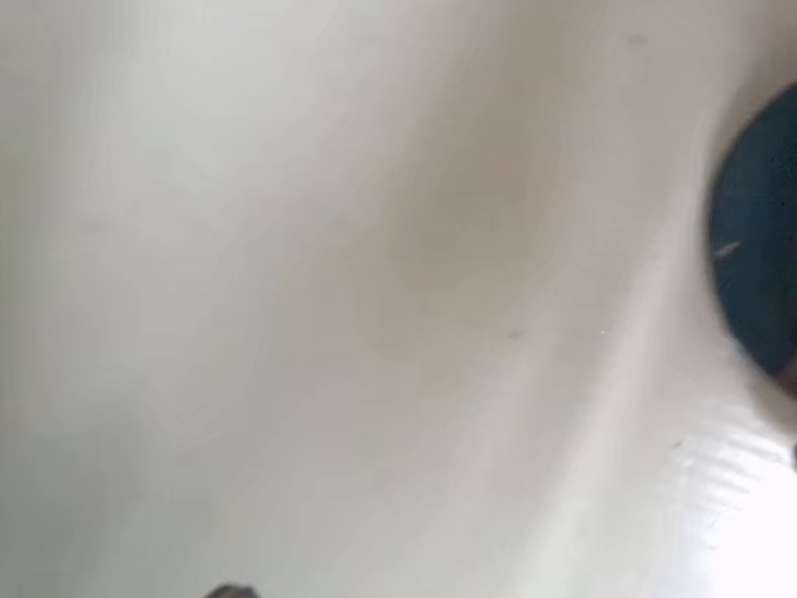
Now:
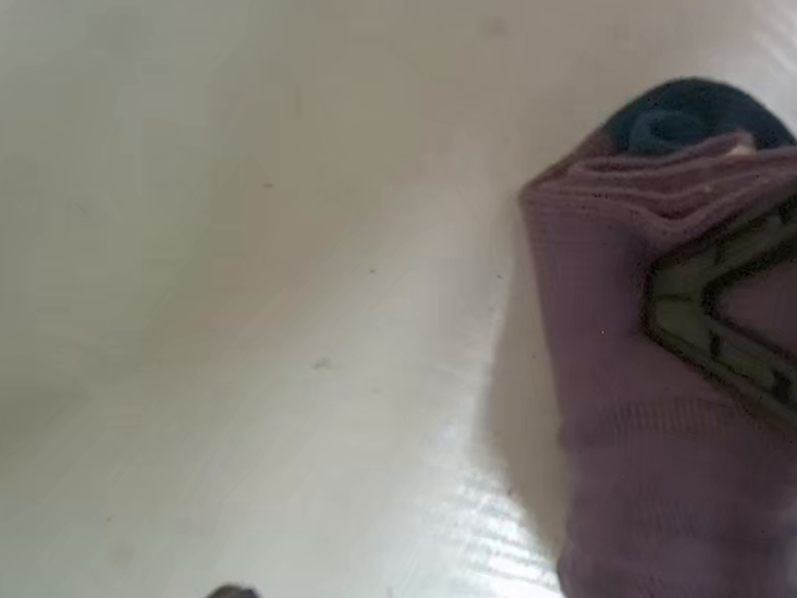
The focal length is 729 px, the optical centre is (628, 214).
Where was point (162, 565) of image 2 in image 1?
[407, 491]
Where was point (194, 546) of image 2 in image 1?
[428, 477]
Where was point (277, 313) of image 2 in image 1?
[472, 295]
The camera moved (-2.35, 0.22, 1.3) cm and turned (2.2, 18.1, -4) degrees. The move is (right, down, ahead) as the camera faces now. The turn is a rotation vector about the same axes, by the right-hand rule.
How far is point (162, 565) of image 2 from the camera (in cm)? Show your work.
Same point in image 1: (407, 491)
Lens distortion: small, but non-square pixels can throw off triangulation
Depth ≈ 13.7 cm
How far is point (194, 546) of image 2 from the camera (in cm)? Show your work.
Same point in image 1: (428, 477)
Lens distortion: small, but non-square pixels can throw off triangulation
Depth ≈ 13.9 cm
